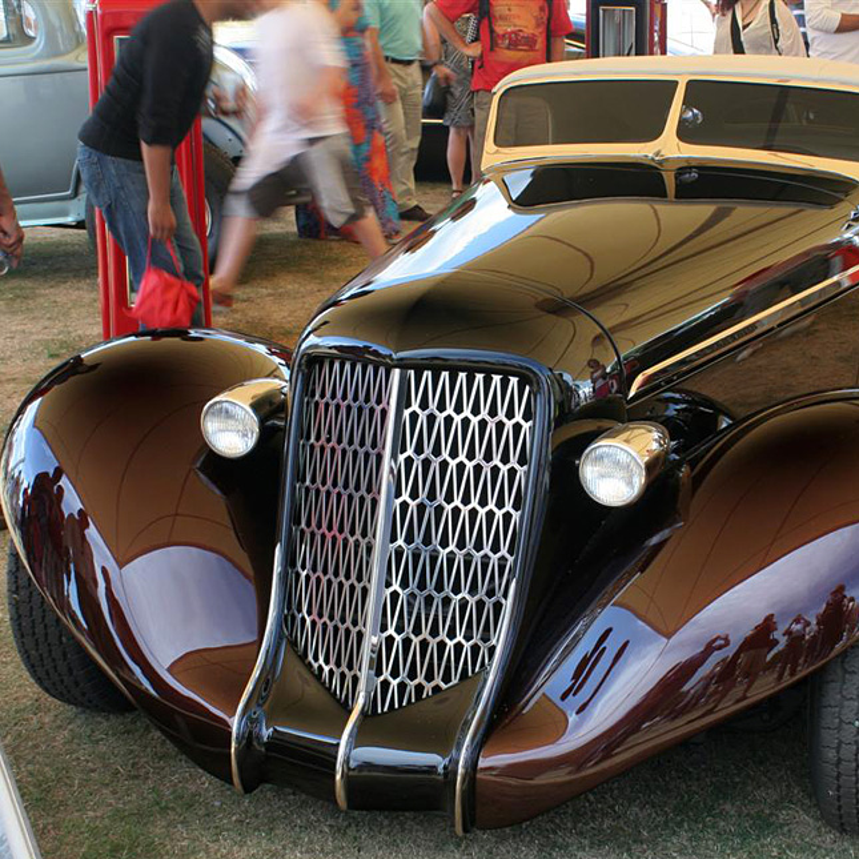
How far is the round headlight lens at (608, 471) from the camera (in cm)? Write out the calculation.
Endpoints: (577, 474), (647, 474)
True size: about 13.3 cm
Size in pixels = 647 - 577 = 70 px
Focal length: about 1260 px
Depth = focal length * true size / size in pixels = 1260 * 13.3 / 70 = 239.4 cm
